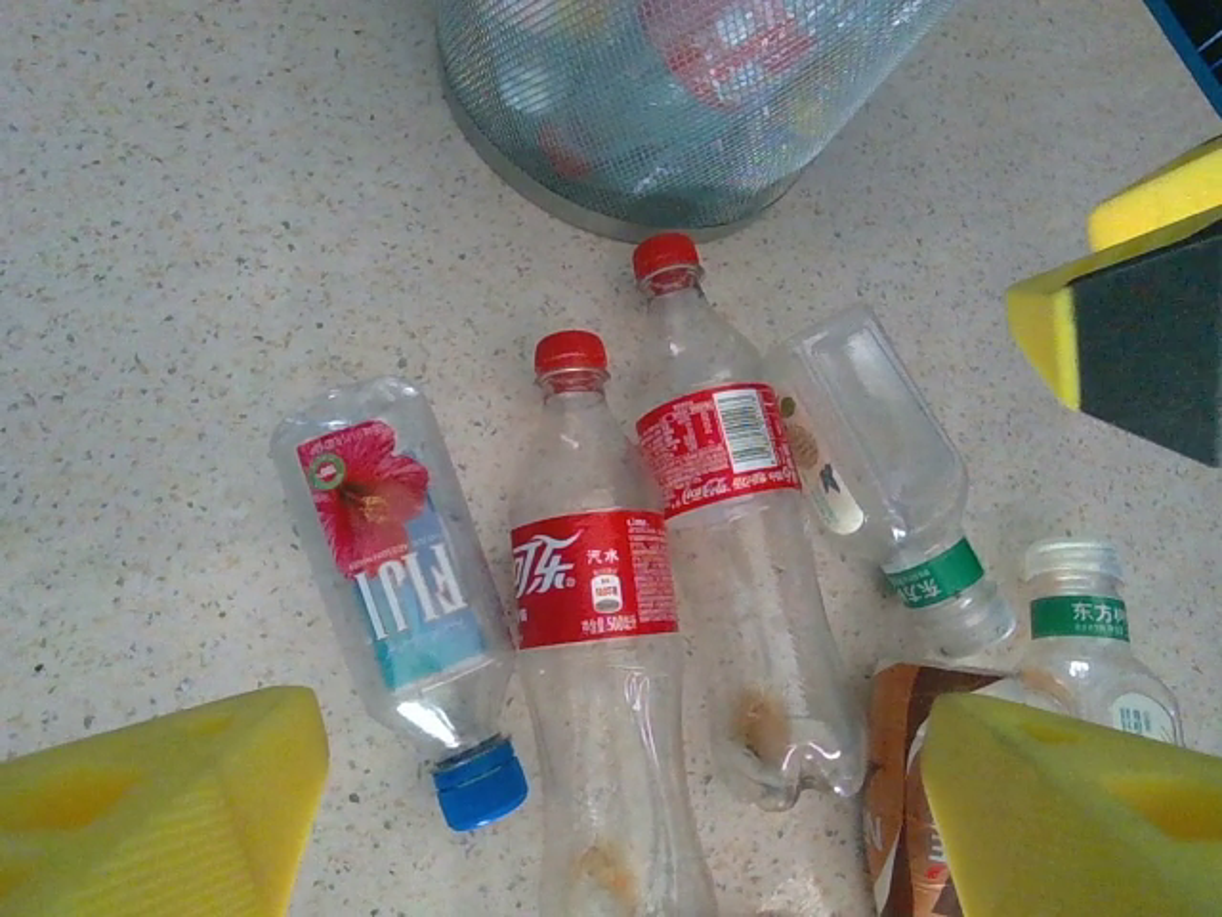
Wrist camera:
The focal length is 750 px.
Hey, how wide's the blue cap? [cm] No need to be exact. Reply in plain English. About 3 centimetres.
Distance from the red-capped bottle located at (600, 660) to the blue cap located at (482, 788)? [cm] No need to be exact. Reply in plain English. 6 centimetres or so.
